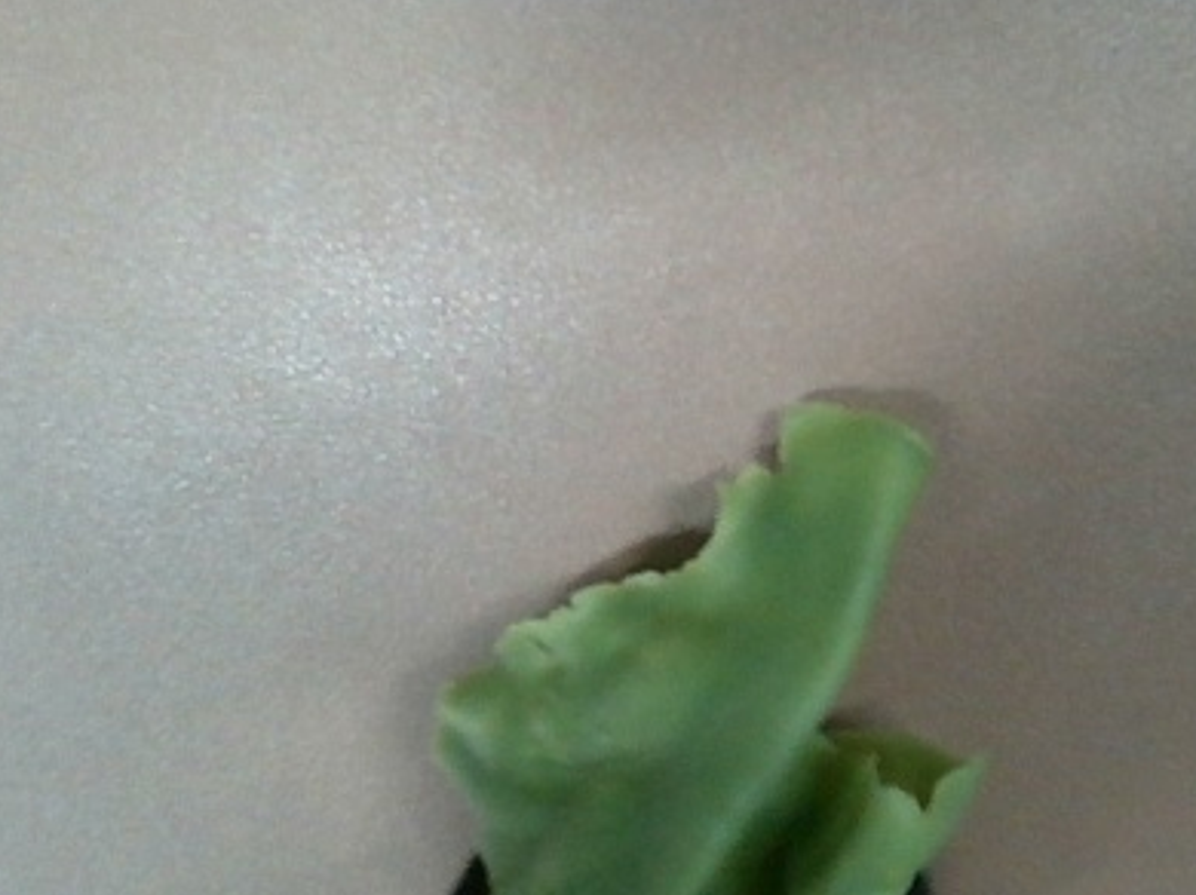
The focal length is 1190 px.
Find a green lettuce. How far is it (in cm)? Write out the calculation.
Location: (706, 856)
Edges: (478, 817), (962, 803)
Size in pixels = sqrt((962 - 478)**2 + (817 - 803)**2) = 484 px
Real size ~ 5.5 cm
Distance from the camera = focal length * real size / size in pixels = 1190 * 5.5 / 484 = 13.5 cm
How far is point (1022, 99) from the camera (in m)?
0.132
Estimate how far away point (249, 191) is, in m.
0.136
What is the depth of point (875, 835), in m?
0.127
